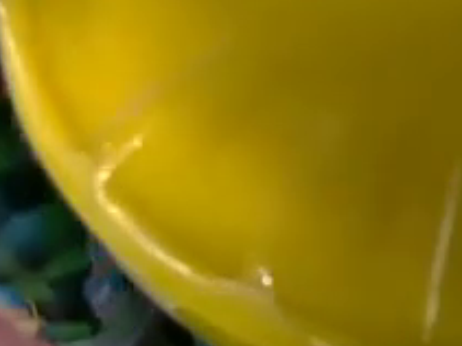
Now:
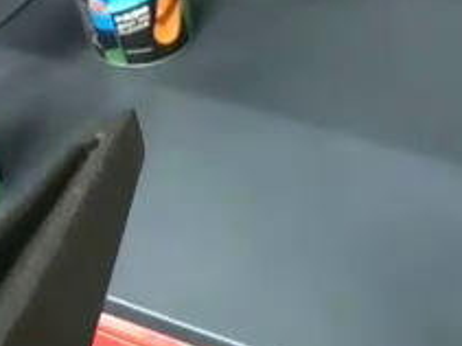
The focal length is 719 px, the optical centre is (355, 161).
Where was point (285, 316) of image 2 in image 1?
out of view
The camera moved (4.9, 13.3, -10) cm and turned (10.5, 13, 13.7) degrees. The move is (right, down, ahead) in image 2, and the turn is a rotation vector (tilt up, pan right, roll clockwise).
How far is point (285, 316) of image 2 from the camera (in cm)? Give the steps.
In image 1: out of view, so can't triangulate
Depth ≈ 32.0 cm
